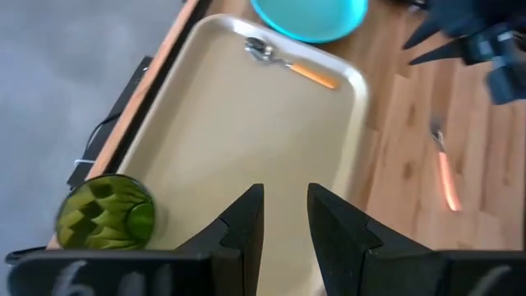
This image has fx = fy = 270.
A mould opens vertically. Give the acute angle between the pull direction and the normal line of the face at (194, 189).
1°
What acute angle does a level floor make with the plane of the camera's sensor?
19°
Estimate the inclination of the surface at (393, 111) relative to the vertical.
90°
